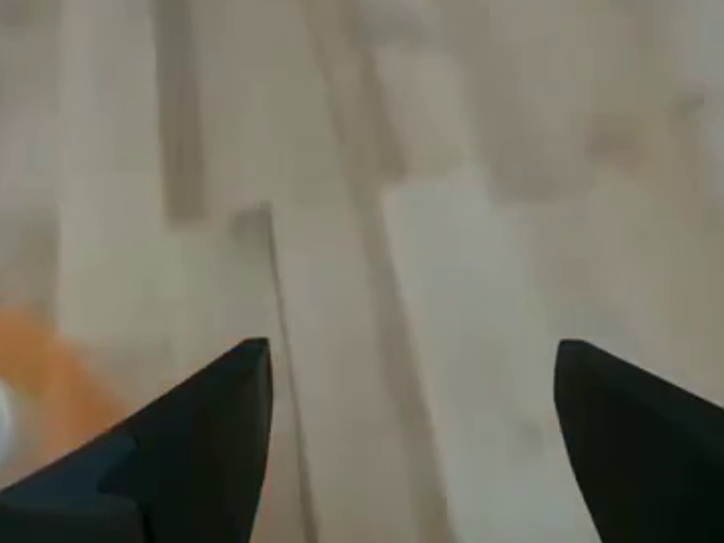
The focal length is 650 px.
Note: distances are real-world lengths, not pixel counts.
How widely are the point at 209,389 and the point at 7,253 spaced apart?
0.225m

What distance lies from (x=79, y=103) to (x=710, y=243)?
281 mm

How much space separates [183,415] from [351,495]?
0.515 ft

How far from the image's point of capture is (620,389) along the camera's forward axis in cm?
8.6

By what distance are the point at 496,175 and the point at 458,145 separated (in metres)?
0.021

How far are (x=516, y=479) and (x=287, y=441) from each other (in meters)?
0.079

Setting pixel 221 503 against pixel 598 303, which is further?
pixel 598 303

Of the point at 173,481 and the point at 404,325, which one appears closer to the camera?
the point at 173,481

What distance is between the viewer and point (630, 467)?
3.27 inches

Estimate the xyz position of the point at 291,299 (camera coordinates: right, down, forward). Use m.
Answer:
(-0.027, 0.011, 0.252)

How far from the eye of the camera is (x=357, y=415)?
0.232 metres

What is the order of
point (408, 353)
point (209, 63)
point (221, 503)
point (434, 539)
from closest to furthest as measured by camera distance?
1. point (221, 503)
2. point (434, 539)
3. point (408, 353)
4. point (209, 63)

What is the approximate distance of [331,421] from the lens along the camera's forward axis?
0.231m

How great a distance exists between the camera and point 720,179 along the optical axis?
0.854 ft

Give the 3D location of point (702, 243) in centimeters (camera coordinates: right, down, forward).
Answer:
(13.1, -1.1, 25.0)

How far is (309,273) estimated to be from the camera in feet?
0.842

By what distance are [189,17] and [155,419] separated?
11.46 inches

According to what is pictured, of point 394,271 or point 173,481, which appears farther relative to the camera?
point 394,271

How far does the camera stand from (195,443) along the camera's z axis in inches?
2.79

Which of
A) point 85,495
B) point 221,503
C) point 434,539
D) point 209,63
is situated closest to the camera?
point 85,495

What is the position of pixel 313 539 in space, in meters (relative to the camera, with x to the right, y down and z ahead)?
(-0.016, 0.088, 0.215)

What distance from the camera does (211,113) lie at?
0.293 metres

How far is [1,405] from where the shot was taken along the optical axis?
7.41 inches
